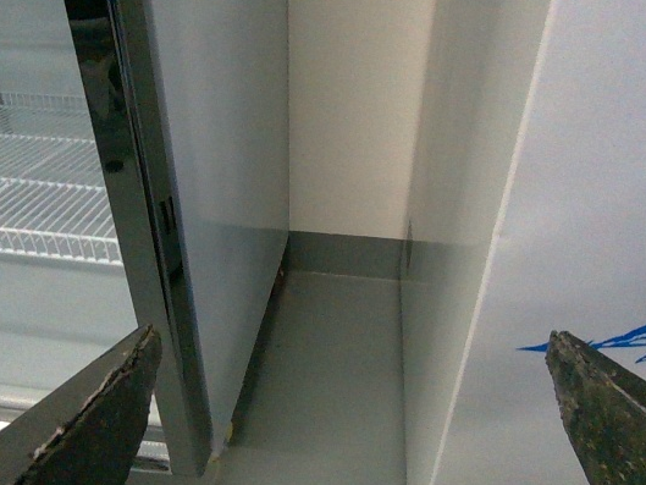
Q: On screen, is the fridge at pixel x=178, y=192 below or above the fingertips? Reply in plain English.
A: In the photo, the fridge at pixel x=178, y=192 is above the fingertips.
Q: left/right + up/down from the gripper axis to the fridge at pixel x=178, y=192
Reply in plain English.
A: Shift 11.0 cm to the left and 8.7 cm down.
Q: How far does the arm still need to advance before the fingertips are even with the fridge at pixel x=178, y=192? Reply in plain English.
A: That'd be 27.2 cm.
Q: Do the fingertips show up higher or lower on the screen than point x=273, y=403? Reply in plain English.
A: In the photo, the fingertips appear higher than point x=273, y=403.
